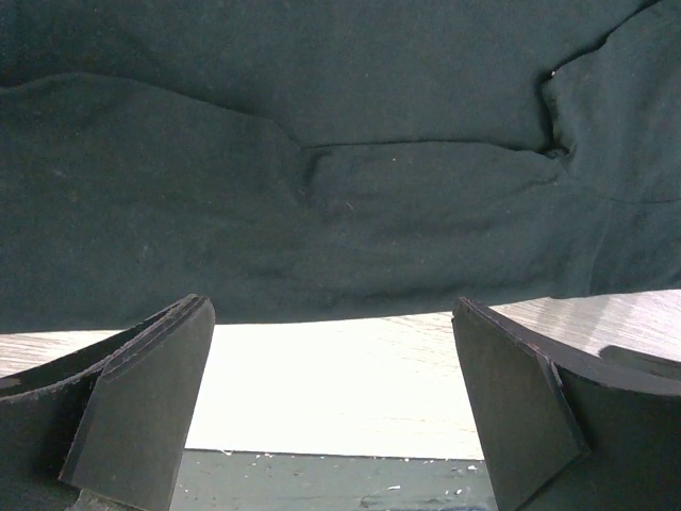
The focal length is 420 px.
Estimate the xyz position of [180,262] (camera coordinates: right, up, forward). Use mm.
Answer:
(-93, -3, 240)

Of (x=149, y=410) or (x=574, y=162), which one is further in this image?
(x=574, y=162)

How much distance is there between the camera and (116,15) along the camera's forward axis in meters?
0.195

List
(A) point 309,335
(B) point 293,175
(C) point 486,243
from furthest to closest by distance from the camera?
1. (C) point 486,243
2. (A) point 309,335
3. (B) point 293,175

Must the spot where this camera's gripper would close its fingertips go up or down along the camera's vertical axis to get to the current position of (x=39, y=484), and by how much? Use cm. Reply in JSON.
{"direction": "down", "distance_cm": 1.8}

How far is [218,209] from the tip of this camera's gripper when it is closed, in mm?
121

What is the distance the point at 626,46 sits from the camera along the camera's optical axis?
33.7 cm

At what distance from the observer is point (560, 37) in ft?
1.019

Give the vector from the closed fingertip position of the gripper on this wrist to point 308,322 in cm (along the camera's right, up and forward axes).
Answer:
(-2.0, -2.6, 13.9)

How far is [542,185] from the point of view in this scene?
1.135 feet

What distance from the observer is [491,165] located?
31.6cm

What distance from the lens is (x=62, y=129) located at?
197mm

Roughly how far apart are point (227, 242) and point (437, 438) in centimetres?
27.1

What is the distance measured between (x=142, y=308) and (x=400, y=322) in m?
0.183

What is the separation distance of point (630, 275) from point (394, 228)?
11.93 inches

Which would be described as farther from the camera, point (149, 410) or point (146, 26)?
point (146, 26)

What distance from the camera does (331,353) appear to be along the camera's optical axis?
1.003 ft

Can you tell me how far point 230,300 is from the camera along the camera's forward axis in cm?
25.9

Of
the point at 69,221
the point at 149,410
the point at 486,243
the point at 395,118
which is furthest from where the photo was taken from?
the point at 486,243

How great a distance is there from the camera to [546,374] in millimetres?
85

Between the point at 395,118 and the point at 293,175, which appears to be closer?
the point at 293,175

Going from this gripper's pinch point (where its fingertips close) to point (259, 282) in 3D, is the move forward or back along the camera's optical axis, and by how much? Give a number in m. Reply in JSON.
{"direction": "forward", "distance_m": 0.116}

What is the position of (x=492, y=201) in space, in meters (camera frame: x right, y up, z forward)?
(0.118, 0.044, 0.328)

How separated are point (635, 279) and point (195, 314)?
18.68 inches

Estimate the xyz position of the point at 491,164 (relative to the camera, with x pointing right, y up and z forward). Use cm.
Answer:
(11.4, 7.1, 31.6)

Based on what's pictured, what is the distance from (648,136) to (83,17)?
450mm

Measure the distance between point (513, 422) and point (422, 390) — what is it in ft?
0.876
